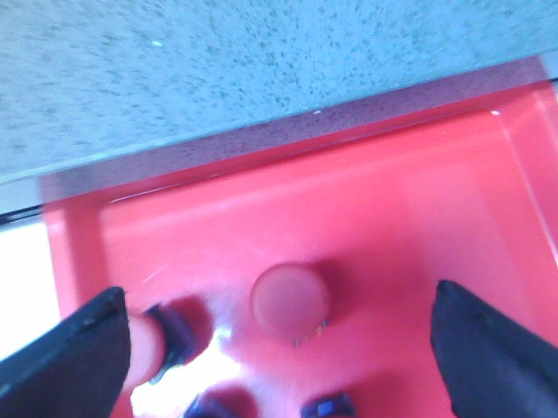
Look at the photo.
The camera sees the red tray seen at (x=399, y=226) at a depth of 295 mm.
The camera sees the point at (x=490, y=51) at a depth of 220 mm.
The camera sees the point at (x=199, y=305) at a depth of 286 mm.
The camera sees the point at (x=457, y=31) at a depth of 222 mm.
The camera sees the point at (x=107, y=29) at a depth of 224 mm.
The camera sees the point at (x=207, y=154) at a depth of 238 mm.
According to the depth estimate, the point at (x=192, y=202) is 300 mm from the camera.
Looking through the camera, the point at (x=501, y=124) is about 309 mm away.
